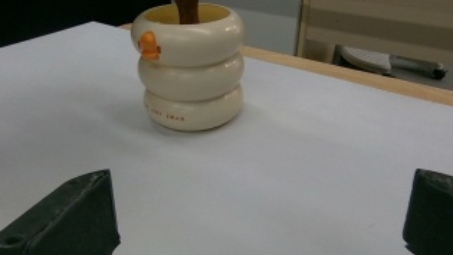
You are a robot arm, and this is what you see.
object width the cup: 9.6 centimeters
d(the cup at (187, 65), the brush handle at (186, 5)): 5.8 centimeters
